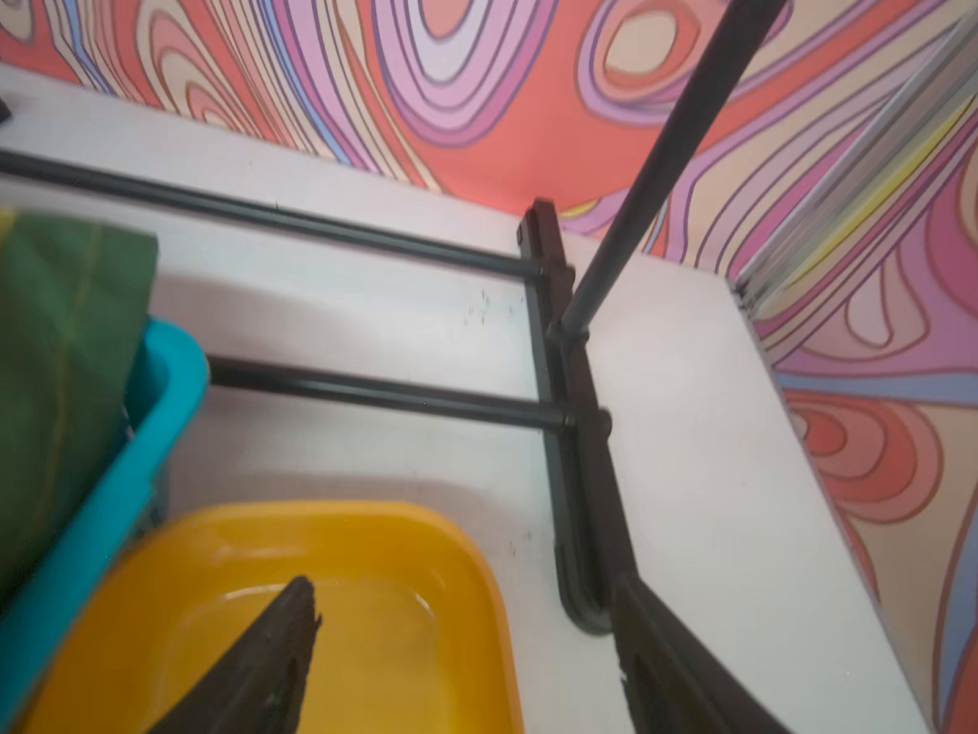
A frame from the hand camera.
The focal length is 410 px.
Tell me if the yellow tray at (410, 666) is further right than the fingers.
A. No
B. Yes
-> A
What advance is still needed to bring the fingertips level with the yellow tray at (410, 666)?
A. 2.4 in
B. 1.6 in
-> A
